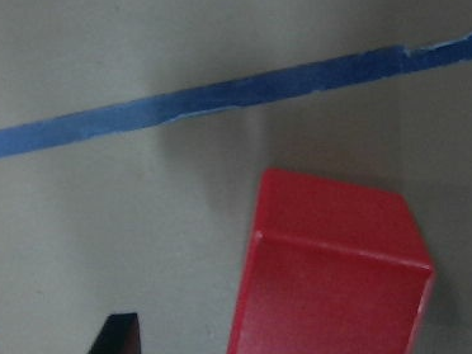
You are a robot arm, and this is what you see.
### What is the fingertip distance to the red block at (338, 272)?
1.6 centimetres

